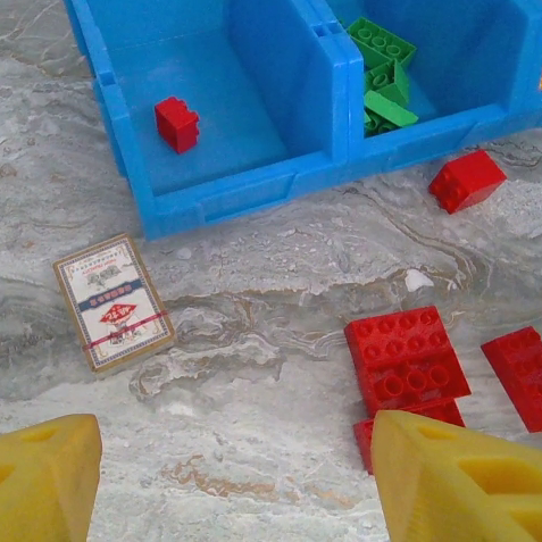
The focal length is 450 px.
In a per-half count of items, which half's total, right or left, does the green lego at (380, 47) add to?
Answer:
right
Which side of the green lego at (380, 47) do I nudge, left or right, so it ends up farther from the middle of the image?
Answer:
left
